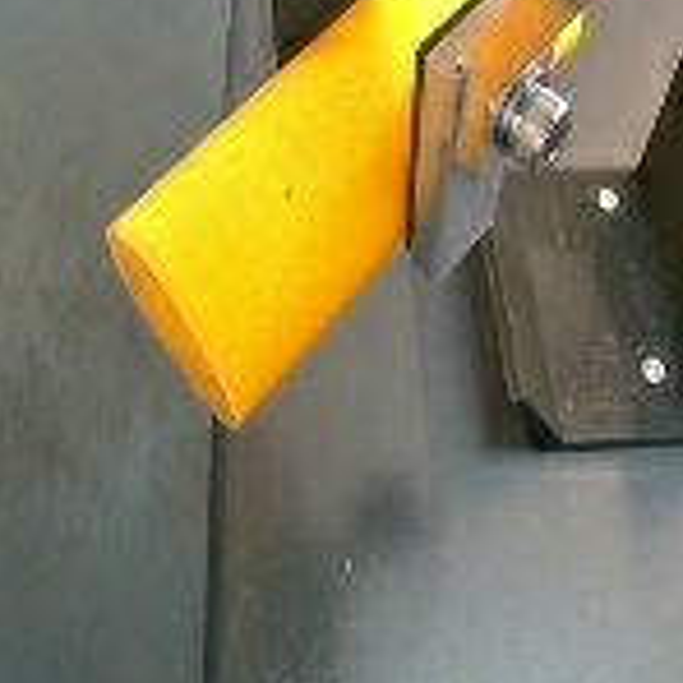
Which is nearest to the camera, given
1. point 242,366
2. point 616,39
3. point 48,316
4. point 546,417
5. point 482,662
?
point 242,366

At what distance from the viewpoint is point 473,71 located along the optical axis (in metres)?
0.116

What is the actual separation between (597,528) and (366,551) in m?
0.096

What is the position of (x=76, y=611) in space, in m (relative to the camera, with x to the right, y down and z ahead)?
(-0.083, 0.063, 0.227)

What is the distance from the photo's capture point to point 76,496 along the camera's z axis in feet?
0.785

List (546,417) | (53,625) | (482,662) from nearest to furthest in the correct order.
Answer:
(53,625), (482,662), (546,417)

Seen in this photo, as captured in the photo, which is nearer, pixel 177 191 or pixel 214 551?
pixel 177 191

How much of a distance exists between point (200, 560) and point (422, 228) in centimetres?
16.3

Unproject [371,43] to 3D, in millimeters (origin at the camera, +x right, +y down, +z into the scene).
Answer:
(6, -46, 145)

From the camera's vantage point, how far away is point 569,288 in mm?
341

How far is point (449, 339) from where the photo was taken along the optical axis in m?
0.334

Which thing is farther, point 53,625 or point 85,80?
point 85,80

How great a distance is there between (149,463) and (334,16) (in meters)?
0.158

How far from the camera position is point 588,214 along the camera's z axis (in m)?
0.360

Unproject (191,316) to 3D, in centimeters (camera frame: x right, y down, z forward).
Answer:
(-2.5, -0.3, 12.2)

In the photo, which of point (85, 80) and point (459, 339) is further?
point (459, 339)

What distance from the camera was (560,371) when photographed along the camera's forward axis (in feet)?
1.054

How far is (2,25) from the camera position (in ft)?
0.914

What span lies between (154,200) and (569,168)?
29.3cm

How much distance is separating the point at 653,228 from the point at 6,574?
30.8 cm

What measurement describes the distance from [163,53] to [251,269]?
10.03 inches

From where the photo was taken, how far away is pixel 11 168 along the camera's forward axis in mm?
261

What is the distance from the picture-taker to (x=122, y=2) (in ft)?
1.116
